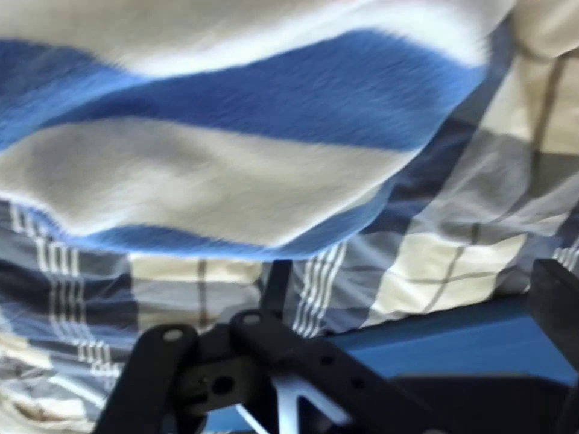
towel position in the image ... (278,102)
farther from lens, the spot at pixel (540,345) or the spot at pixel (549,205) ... the spot at pixel (540,345)
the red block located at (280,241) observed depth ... not in the image
